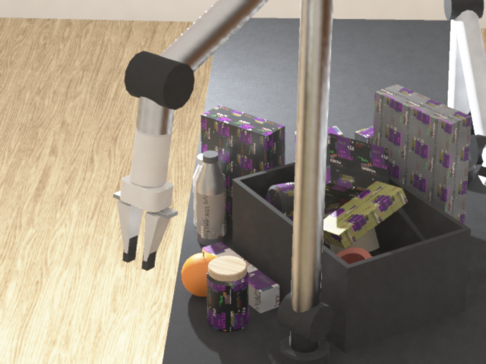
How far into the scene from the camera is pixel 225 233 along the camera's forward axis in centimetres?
300.4

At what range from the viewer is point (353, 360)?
2.64m

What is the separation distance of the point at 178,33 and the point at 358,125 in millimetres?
3012

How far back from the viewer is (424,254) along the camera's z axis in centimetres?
266.1

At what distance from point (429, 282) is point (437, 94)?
1.01 meters

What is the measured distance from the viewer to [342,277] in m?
2.60

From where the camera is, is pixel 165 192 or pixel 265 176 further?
pixel 265 176

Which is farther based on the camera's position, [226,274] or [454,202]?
[454,202]

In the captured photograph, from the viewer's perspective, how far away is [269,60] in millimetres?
3808

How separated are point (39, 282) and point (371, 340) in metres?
2.12

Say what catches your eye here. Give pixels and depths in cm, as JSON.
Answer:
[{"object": "bottle", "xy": [210, 202], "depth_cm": 294.5}]

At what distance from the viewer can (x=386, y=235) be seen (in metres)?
2.92

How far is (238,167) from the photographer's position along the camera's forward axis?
3.02 m

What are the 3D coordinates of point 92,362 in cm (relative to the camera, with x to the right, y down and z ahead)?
(-41.5, 49.6, 425.1)

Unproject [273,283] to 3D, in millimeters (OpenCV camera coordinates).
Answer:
(55, 183, 2774)

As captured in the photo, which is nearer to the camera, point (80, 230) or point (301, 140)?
point (301, 140)

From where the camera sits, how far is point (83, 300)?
4.54 metres

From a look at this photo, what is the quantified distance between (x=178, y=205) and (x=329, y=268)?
245.3 centimetres
